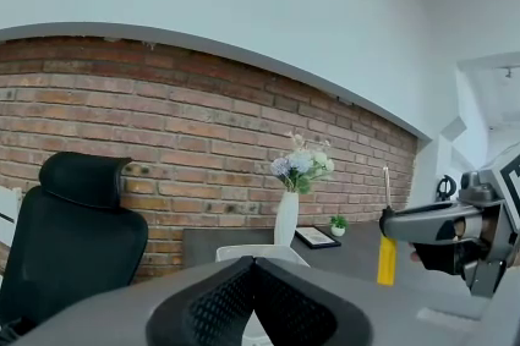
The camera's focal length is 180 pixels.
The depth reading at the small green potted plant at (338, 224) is 31.3 in.
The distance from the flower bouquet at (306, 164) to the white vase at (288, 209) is 6.9 in.
